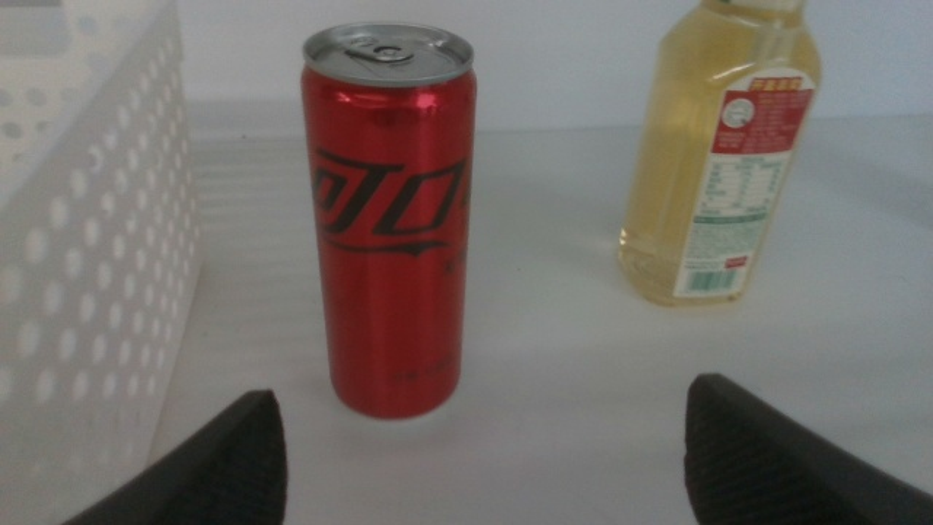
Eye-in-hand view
Question: Which direction of camera yaw, left or right, would bring the yellow bottle at pixel (723, 161) closer to the middle of the image?
Answer: Right

Question: To tow the yellow bottle at pixel (723, 161) closer to the centre of the photo, which side of it should the rope be tied to, right or left?
Answer: Left

